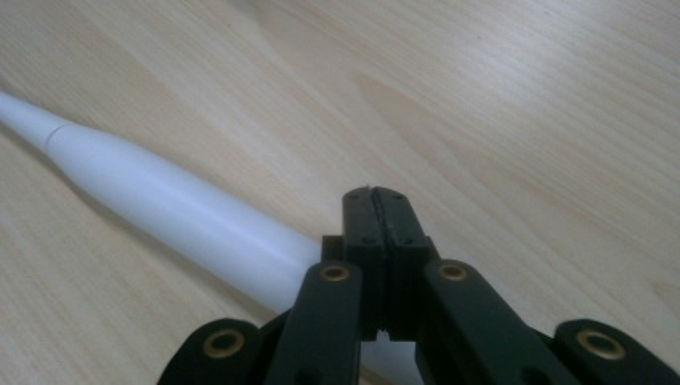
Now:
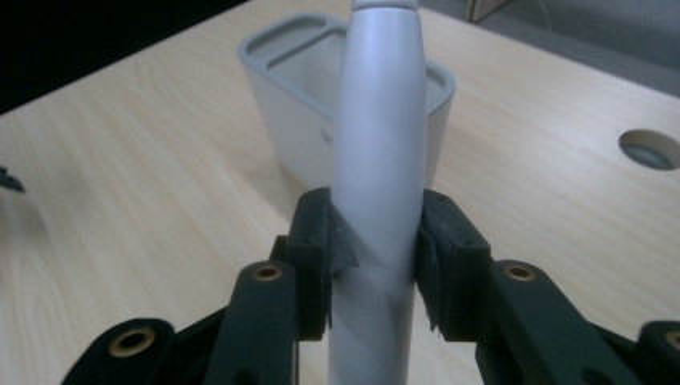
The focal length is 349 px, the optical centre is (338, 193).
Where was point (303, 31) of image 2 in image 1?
out of view
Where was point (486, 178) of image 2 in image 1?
out of view
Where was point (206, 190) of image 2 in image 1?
out of view
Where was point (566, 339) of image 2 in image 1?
on the gripper
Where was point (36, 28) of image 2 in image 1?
out of view
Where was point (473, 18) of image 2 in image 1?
out of view
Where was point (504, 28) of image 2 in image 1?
out of view
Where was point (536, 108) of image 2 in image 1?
out of view
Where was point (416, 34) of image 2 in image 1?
moved
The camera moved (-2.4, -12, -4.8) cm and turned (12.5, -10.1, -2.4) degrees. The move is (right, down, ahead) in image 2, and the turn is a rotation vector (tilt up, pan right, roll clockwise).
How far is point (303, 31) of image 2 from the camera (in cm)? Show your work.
Same point in image 1: out of view, so can't triangulate
Depth by eye ≈ 26.9 cm
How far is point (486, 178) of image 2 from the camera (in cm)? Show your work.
Same point in image 1: out of view, so can't triangulate
Depth by eye ≈ 29.9 cm
